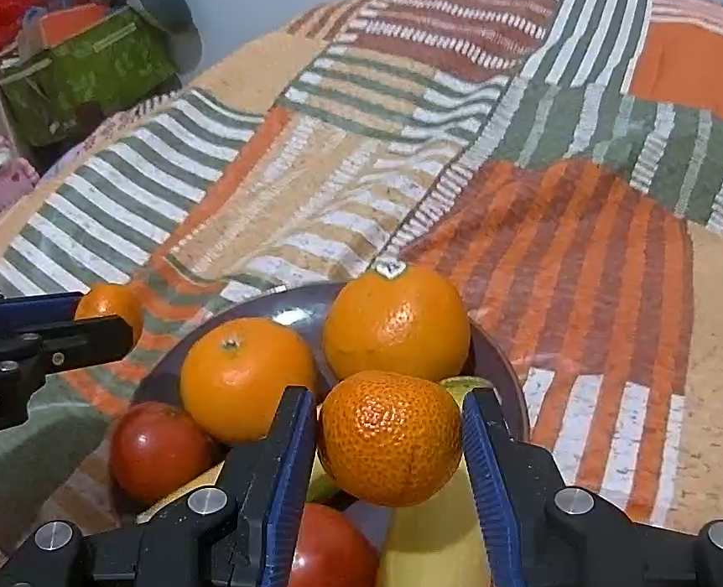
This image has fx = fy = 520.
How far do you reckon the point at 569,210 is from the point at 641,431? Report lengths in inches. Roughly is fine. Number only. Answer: 7
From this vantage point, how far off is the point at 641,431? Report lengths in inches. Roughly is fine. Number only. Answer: 8
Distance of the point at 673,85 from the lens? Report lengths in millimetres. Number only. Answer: 375
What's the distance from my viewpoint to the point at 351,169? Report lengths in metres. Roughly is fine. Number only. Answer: 0.40
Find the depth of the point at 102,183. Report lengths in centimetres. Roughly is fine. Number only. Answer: 40
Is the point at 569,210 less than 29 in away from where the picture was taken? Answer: yes
